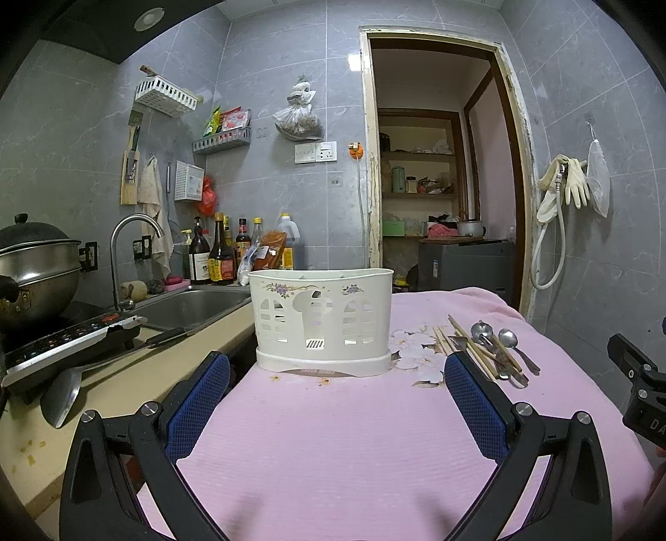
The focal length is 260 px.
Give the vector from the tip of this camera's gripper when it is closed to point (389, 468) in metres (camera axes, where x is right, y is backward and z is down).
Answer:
(0.044, -0.028, 0.113)

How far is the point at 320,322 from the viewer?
11.88 inches

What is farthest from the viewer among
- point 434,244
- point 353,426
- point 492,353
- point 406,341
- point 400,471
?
point 434,244

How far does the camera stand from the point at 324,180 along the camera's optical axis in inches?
37.68

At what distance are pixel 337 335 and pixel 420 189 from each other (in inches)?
84.85

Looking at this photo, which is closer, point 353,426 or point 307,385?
point 353,426

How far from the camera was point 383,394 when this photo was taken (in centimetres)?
26.6

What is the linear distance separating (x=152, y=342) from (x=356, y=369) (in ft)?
1.05

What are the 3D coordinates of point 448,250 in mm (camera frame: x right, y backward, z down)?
(605, -1257, -160)

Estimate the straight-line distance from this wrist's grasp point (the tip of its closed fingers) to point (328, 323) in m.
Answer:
0.17

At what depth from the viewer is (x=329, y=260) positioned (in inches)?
39.87

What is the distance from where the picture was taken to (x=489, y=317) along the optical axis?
473 millimetres

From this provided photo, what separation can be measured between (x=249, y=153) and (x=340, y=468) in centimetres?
114.6

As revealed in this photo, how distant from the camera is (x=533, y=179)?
2.622 feet

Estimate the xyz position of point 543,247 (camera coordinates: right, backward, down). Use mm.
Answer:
(912, -833, -146)

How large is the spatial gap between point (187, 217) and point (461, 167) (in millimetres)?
2140

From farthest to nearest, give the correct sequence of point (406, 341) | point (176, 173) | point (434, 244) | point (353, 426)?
point (434, 244) > point (176, 173) > point (406, 341) > point (353, 426)

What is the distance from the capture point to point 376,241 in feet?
3.21

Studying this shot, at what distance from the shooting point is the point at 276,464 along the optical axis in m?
0.16

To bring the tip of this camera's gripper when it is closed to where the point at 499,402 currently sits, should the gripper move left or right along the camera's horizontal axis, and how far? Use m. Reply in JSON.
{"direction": "right", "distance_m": 0.056}

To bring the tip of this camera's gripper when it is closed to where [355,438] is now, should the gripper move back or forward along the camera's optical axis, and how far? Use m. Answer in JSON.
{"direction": "forward", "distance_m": 0.067}

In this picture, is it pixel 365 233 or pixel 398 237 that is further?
pixel 398 237

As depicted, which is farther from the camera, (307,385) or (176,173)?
(176,173)

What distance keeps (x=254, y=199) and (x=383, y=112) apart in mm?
1691

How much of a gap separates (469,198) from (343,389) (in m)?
2.19

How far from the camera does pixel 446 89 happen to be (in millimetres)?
1691

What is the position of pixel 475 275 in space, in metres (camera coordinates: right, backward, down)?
(0.780, -1.262, -0.031)
